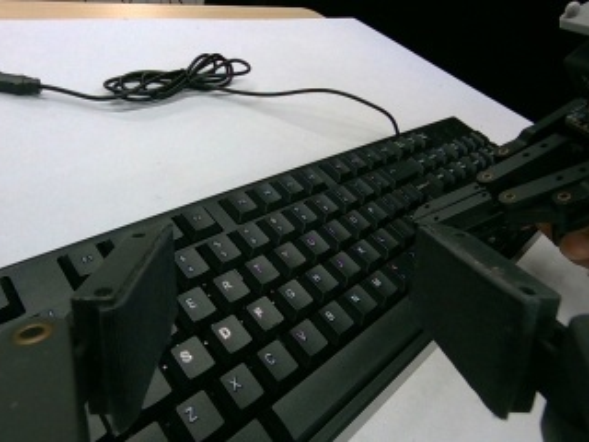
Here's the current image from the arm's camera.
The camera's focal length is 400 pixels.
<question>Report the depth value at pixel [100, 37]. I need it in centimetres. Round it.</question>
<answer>approximately 35 centimetres</answer>
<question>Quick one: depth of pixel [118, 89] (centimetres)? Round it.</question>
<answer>approximately 28 centimetres</answer>
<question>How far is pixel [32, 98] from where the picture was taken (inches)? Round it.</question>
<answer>approximately 10 inches</answer>
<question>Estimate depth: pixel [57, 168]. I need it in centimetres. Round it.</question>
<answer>approximately 22 centimetres</answer>
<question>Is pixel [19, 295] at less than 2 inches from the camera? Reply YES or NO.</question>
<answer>NO</answer>
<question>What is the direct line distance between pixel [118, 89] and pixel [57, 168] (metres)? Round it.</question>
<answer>approximately 0.09 metres</answer>
